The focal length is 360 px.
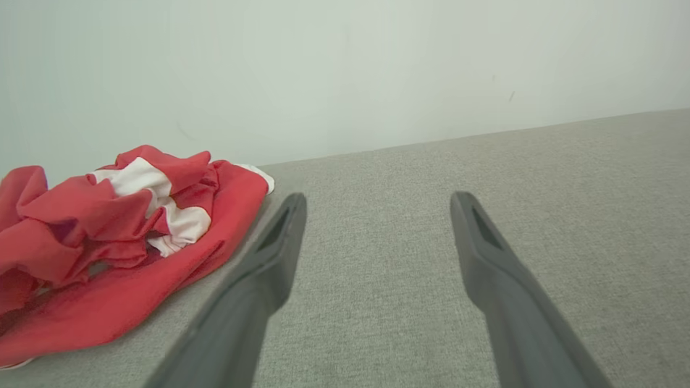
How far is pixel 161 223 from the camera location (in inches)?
11.67

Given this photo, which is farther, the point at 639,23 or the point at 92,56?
the point at 92,56

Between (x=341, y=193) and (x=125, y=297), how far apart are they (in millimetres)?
205

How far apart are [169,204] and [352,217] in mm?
158

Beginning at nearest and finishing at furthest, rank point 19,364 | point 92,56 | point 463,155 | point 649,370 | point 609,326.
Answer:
point 649,370 → point 609,326 → point 19,364 → point 463,155 → point 92,56

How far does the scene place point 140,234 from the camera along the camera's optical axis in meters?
0.29

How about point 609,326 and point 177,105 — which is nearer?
point 609,326

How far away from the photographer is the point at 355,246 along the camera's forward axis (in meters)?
0.29

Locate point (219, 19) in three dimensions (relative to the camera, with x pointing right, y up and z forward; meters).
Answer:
(-0.202, 0.284, 0.583)

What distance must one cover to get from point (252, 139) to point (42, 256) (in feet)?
1.51

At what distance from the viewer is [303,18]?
1.881ft

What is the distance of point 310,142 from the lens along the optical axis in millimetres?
670

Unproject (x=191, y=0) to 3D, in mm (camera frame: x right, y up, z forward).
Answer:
(-244, 310, 574)

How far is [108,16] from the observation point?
594 mm

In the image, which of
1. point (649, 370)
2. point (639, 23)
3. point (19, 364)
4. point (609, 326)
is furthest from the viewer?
point (639, 23)

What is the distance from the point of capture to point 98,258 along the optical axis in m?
0.28

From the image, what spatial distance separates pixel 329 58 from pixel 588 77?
45.4 centimetres

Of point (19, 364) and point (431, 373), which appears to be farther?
point (19, 364)

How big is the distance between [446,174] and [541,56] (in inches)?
14.81

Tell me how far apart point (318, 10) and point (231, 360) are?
1.958 feet

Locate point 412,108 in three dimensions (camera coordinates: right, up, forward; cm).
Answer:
(12.3, 15.4, 62.8)

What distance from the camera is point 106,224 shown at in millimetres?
267

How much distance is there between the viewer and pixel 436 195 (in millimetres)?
333
